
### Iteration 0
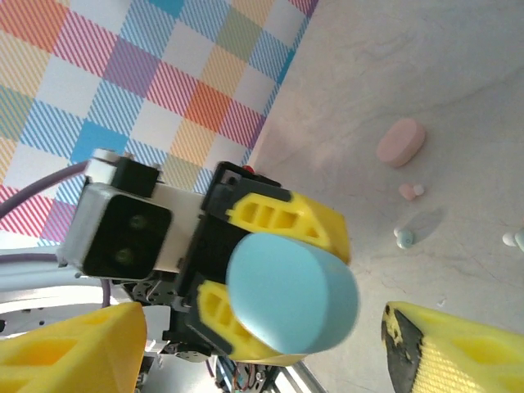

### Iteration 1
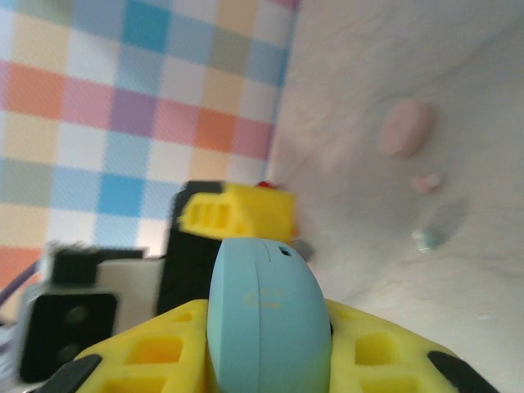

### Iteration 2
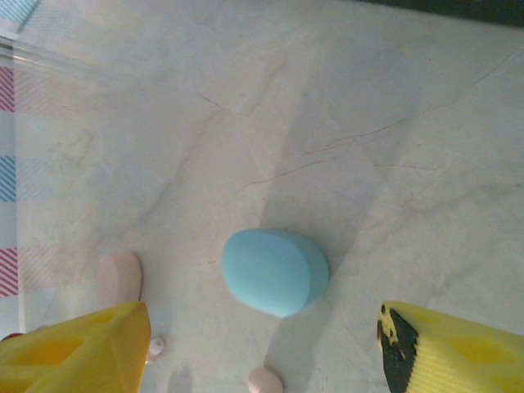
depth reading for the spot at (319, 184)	17.1 centimetres
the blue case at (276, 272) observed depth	15.8 centimetres
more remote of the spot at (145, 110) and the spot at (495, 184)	The spot at (145, 110)
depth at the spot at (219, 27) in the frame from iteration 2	22.2 centimetres
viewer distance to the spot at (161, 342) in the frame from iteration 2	26.2 centimetres
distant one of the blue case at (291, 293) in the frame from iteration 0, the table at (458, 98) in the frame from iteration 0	The table
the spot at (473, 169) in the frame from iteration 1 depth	27.6 centimetres
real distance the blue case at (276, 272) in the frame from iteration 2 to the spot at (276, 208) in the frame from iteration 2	4.4 centimetres
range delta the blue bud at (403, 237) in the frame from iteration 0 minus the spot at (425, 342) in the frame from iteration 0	28.1 centimetres
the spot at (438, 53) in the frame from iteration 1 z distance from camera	32.6 centimetres
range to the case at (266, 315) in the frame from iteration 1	6.6 centimetres
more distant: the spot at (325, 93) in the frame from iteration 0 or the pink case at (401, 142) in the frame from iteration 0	The spot at (325, 93) in the frame from iteration 0
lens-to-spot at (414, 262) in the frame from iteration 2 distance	14.0 centimetres
